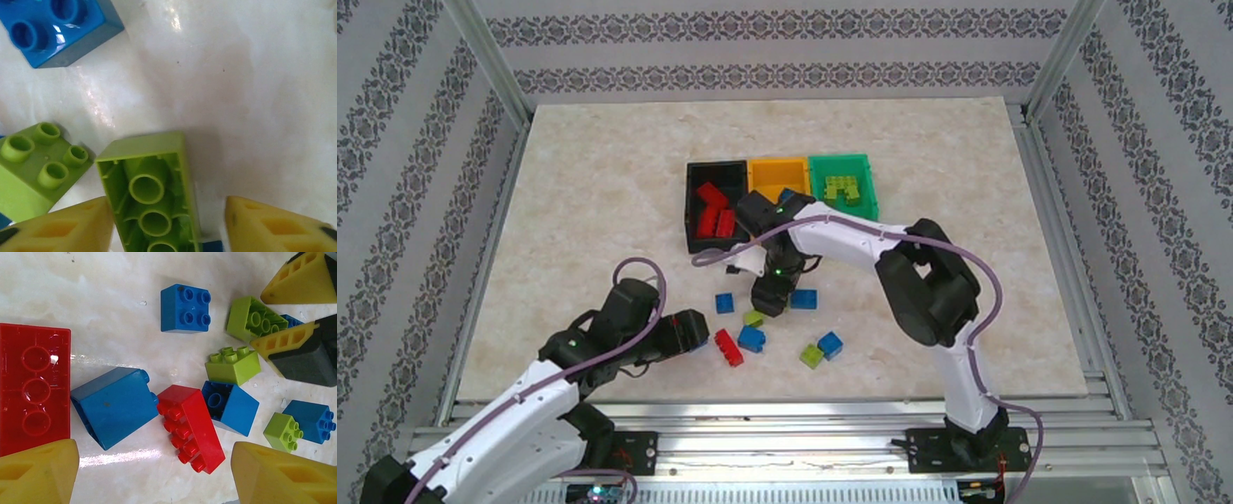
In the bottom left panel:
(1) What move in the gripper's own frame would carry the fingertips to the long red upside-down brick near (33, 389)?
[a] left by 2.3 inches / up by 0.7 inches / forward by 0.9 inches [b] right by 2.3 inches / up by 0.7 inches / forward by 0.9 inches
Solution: a
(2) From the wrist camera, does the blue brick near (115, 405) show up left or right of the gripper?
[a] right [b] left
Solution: b
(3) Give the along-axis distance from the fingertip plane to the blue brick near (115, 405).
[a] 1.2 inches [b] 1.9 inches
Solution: a
